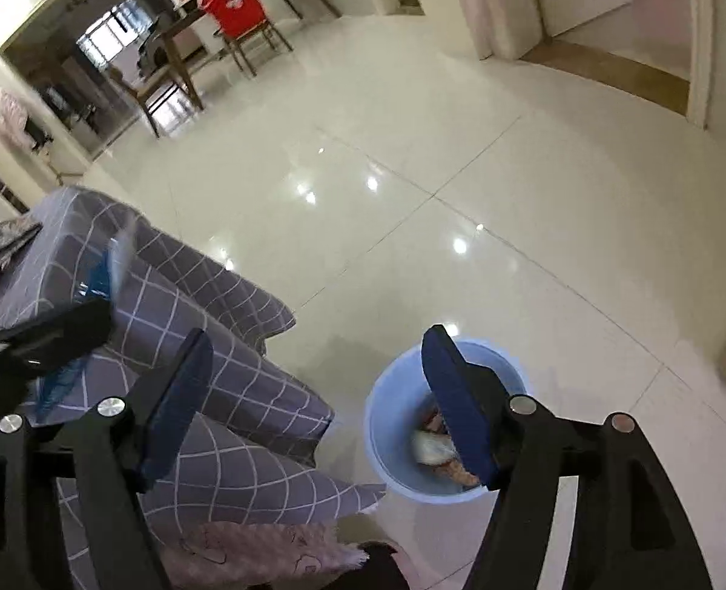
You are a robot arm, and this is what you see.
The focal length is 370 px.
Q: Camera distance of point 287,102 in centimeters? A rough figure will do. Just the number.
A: 183
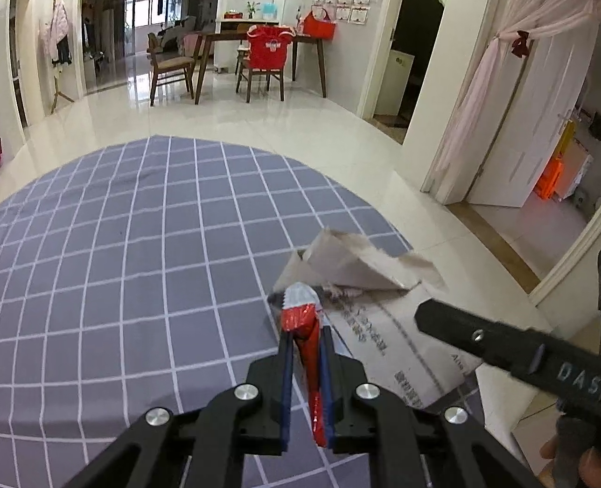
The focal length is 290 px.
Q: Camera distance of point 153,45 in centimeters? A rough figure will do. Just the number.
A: 201
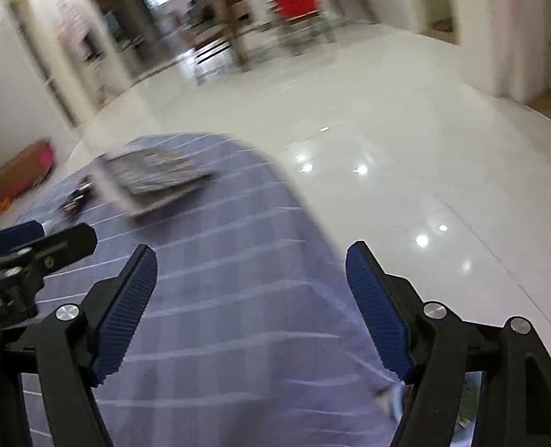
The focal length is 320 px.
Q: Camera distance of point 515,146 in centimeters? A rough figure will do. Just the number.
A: 107
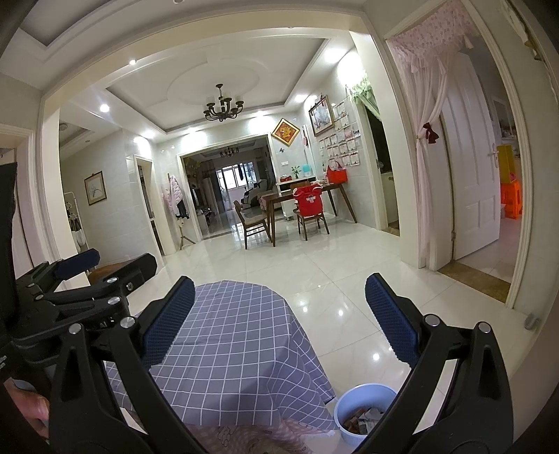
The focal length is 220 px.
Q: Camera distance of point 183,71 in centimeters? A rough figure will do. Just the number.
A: 208
